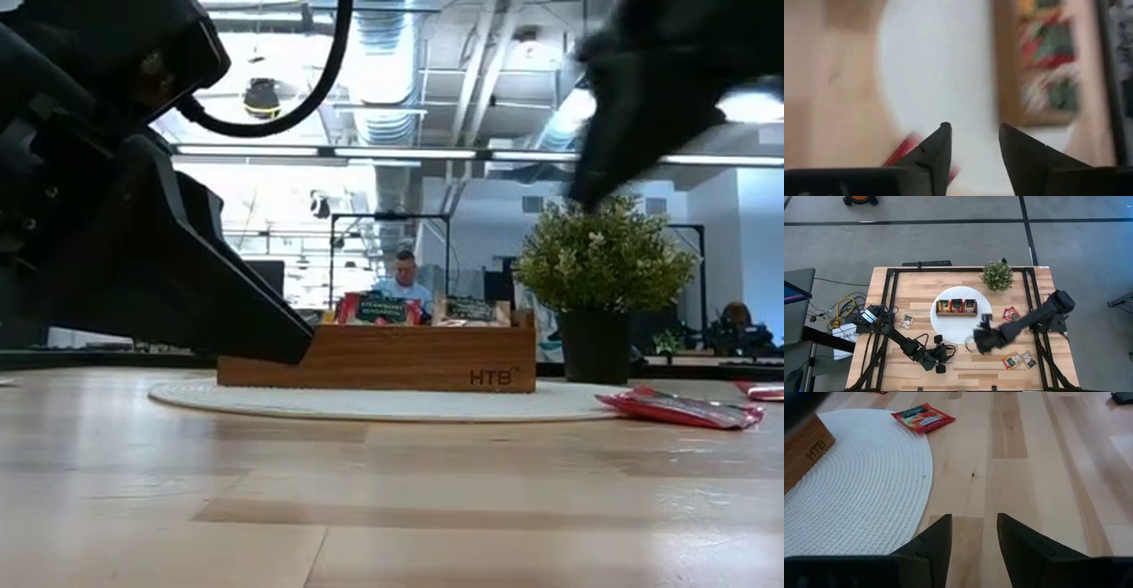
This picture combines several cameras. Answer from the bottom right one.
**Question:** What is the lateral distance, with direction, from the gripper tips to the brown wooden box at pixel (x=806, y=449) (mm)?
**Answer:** Left 194 millimeters

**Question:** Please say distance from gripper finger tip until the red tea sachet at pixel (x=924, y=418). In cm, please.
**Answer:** Approx. 19.7 centimeters

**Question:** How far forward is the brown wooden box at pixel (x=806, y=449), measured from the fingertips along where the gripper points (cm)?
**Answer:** Approx. 11.6 centimeters

